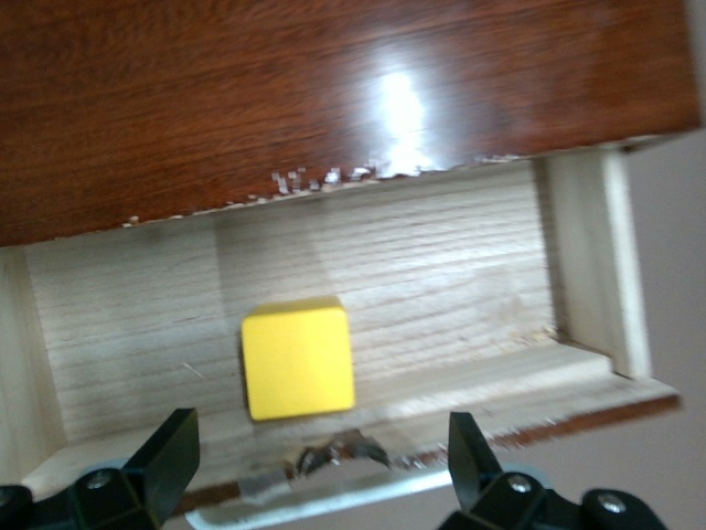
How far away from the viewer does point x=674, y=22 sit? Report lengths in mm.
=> Approximately 174 millimetres.
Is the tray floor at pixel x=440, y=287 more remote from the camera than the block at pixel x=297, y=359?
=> Yes.
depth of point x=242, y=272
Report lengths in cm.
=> Approximately 24.4 centimetres.
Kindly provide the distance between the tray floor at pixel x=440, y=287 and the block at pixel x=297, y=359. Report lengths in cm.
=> Approximately 10.1 centimetres.
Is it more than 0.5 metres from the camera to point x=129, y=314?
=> No.
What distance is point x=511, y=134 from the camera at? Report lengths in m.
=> Approximately 0.172 metres.
